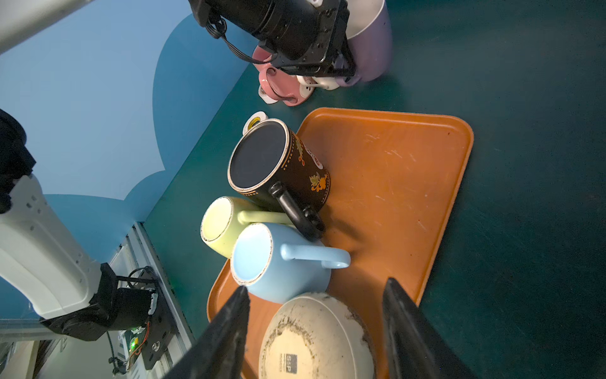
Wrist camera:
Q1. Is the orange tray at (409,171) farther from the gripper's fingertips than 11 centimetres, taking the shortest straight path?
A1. yes

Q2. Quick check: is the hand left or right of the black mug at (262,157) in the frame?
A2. right

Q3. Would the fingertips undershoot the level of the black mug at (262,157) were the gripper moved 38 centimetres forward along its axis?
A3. no

